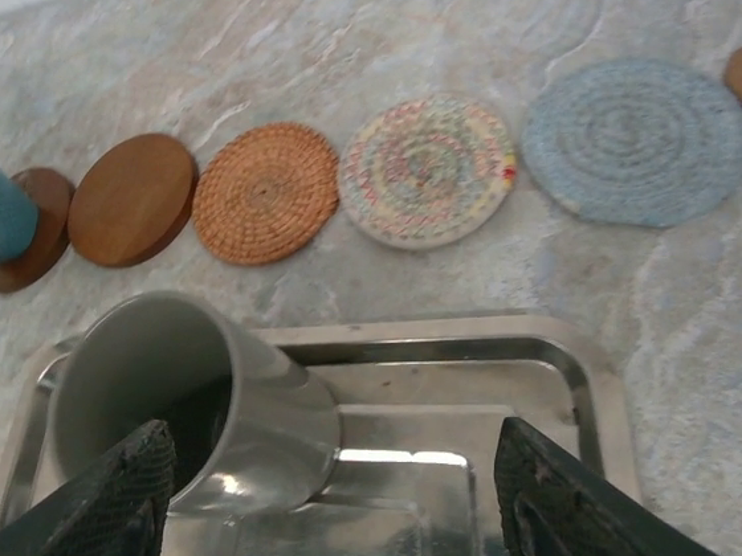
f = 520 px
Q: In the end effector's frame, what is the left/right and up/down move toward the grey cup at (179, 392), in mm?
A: It's 71 millimeters to the left and 90 millimeters down.
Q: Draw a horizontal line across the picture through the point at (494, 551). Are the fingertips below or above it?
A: In the picture, the fingertips are above the point at (494, 551).
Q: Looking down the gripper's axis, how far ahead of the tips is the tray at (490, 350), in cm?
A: Close to 14.0 centimeters.
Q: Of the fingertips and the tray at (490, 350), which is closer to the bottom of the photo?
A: The fingertips are closer to the bottom edge than the tray at (490, 350).
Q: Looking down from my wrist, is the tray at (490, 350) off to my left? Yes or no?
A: No
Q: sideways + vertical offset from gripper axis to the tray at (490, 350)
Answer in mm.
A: In the gripper's frame, pointing the fingers straight at the tray at (490, 350) calls for a shift of 79 millimeters to the right and 79 millimeters down.
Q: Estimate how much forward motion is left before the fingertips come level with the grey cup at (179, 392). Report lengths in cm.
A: 12.0 centimeters or so.
